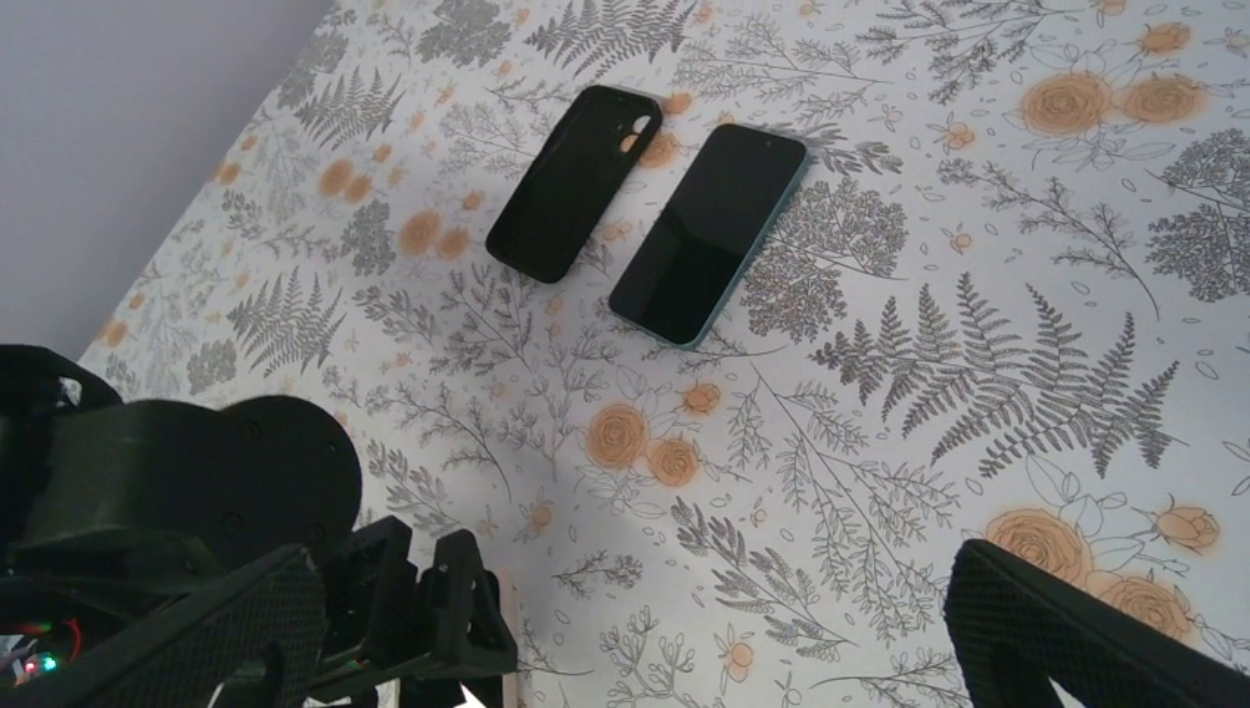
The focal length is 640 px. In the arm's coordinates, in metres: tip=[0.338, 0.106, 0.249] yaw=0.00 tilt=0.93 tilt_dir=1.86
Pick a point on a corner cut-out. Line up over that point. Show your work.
Corner cut-out: at (630, 143)
Where the gripper would land: (830, 629)
Error right in the picture ≈ -0.098 m
Error up in the picture ≈ 0.319 m
Picture right, in the arm's axes = (cos(yaw), sin(yaw)) = (cos(0.00), sin(0.00)) = (1.000, 0.000)
Picture up, in the arm's axes = (-sin(yaw), cos(yaw)) = (0.000, 1.000)
Move = error right × picture right + error up × picture up = -0.098 × (1.000, 0.000) + 0.319 × (0.000, 1.000) = (-0.098, 0.319) m
New position = tip + move = (0.338, 0.106) + (-0.098, 0.319) = (0.240, 0.425) m
Length of the move = √((-0.098)² + 0.319²) = 0.334 m
Lined up to begin with (within 0.02 m)? 0.334 ≥ 0.02, so no
